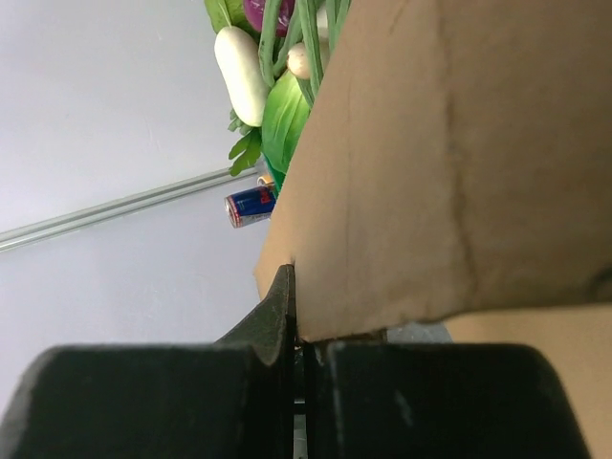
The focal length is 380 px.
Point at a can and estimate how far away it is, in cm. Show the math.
Position in the image: (250, 206)
Opposite edges: (247, 190), (257, 221)
Span in the image = √((257 - 247)² + (221 - 190)²) = 33 px
Real span ≈ 4.9 cm
Depth = focal length · real span / span in the image = 380 · 4.9 / 33 = 56.4 cm
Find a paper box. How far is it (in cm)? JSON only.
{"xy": [447, 188], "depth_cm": 5.8}
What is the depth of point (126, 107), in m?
0.610
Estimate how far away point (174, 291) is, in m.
0.812
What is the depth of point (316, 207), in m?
0.117
